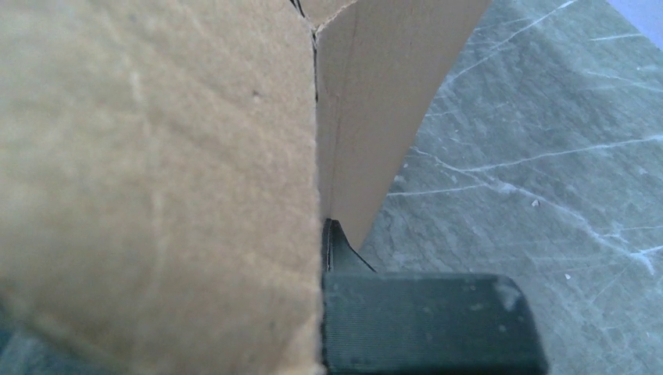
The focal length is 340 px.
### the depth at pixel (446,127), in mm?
397 millimetres

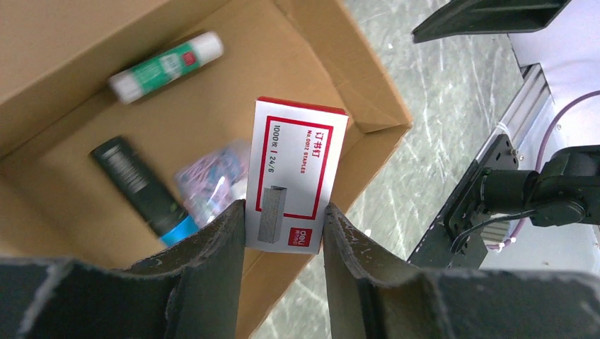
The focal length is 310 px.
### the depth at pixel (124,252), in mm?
217 millimetres

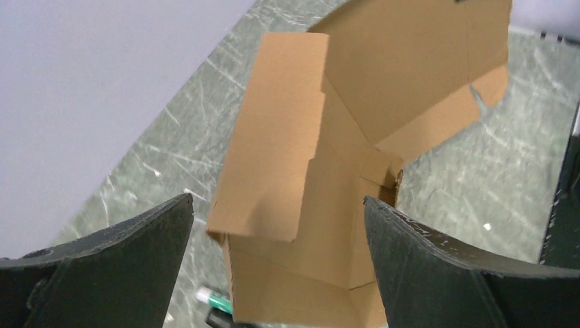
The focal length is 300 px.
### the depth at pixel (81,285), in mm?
70 millimetres

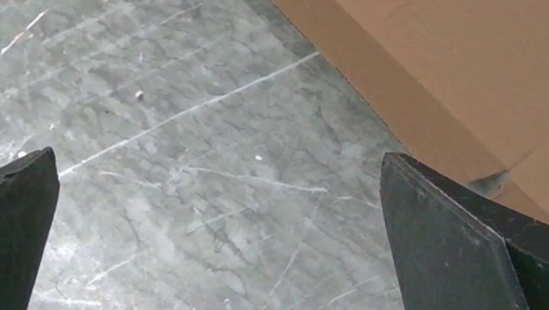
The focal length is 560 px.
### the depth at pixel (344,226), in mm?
332 millimetres

